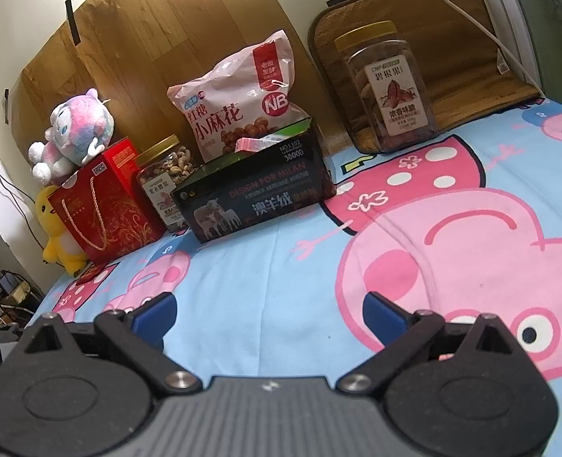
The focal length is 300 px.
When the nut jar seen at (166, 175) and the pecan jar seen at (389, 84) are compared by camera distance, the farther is the nut jar.
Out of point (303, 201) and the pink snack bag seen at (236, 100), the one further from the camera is the pink snack bag seen at (236, 100).
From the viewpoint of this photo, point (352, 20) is 41.0 centimetres away.
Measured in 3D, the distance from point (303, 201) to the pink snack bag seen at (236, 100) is 22.8 centimetres.
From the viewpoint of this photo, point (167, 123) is 54.8 centimetres away.
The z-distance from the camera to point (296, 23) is 43.9 centimetres.
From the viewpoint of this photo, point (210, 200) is 37.8 centimetres away.
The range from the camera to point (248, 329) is 22.6 centimetres.
